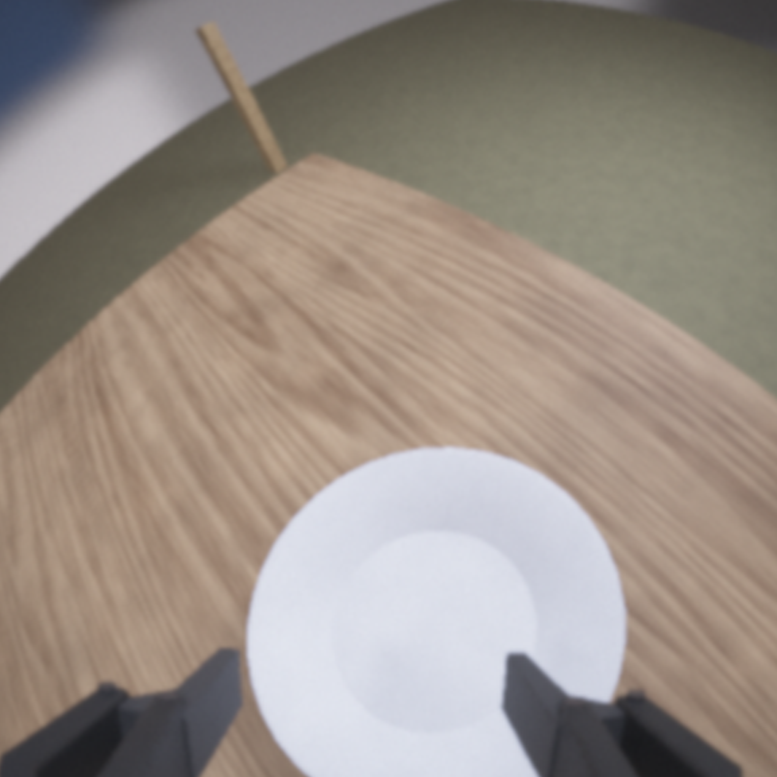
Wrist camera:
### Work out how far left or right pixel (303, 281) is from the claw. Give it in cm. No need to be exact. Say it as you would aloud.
five centimetres to the left

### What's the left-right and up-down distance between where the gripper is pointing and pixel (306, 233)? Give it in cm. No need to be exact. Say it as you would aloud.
six centimetres to the left, twenty-five centimetres up

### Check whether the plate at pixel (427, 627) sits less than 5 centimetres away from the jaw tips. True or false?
false

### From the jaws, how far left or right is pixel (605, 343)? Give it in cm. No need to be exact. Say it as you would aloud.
thirteen centimetres to the right

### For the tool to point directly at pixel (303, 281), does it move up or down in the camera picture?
up

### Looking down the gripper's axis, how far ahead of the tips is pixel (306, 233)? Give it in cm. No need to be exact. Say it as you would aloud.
twenty-five centimetres

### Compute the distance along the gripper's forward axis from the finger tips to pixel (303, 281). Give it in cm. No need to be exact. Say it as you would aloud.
twenty-two centimetres

